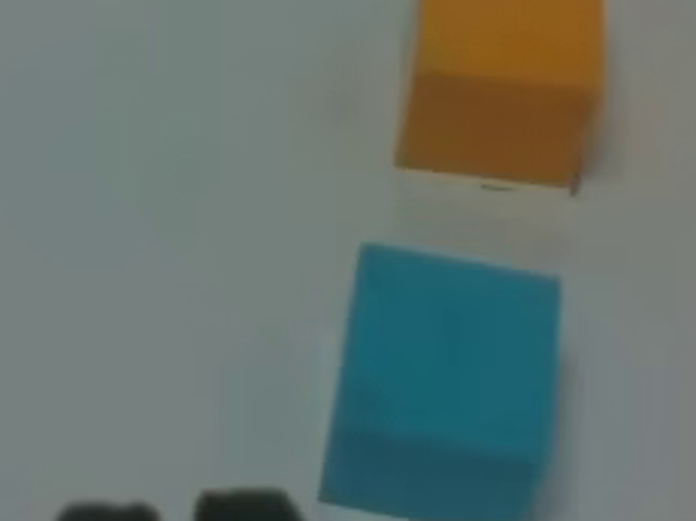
Question: How wide is the cyan-blue block located at (446, 395), for grasping purposes (centimetres)? Reply in plain English.
Answer: 4.0 cm wide.

Question: From where this photo was taken, how far away is the orange cube (centimetres)? Reply in plain English.
Answer: Roughly 39.2 cm.

Question: How far do you reckon the cyan-blue block located at (446, 395) is from the orange cube located at (506, 77) (centimetres)? Reply in plain English.
Answer: 7.8 cm or so.

